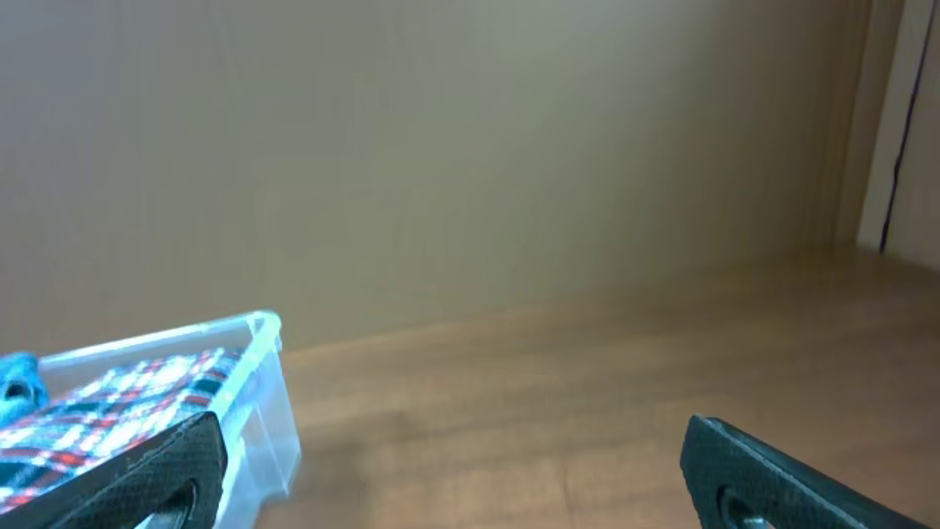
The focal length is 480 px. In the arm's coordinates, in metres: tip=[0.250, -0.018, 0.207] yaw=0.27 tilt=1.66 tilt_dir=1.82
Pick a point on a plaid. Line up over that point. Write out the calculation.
Plaid: pixel (144, 396)
Spot straight below the gripper: below the image
Offset right in the image ≈ -0.258 m
Offset up in the image ≈ 0.214 m
Image right, in the arm's axes = (cos(yaw), sin(yaw)) = (cos(0.27), sin(0.27)) = (0.964, 0.267)
Image up, in the arm's axes = (-sin(yaw), cos(yaw)) = (-0.267, 0.964)
Move = offset right × image right + offset up × image up = -0.258 × (0.964, 0.267) + 0.214 × (-0.267, 0.964) = (-0.306, 0.137) m
New position = tip + move = (0.250, -0.018) + (-0.306, 0.137) = (-0.056, 0.119) m
Distance to move = √((-0.306)² + 0.137²) = 0.335 m
Lined up already (within 0.02 m)? 0.335 ≥ 0.02, so no
